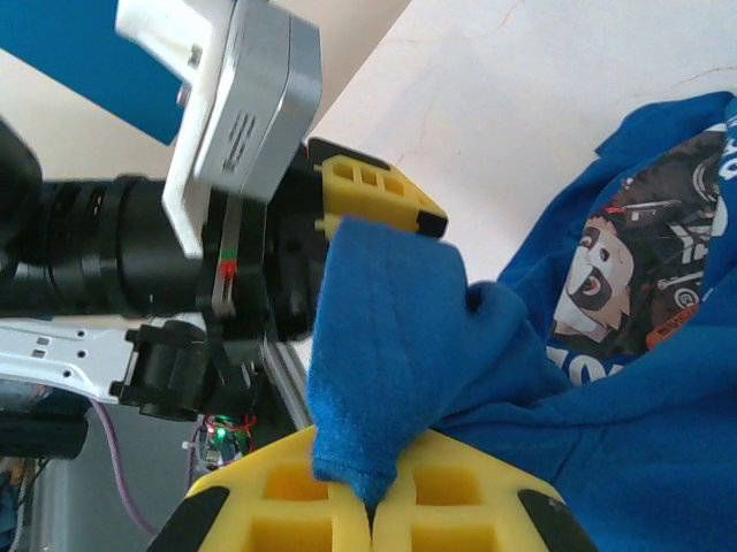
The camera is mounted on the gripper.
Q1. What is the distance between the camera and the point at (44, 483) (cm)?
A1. About 77.7 cm from the camera.

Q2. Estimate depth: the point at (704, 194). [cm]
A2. The depth is 25.2 cm.

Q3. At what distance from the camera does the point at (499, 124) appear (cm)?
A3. I'd estimate 42.2 cm.

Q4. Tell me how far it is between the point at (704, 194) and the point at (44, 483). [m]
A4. Approximately 1.000 m.

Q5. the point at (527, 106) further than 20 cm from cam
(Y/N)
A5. Y

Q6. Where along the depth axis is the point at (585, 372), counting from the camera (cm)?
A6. About 24.7 cm from the camera.

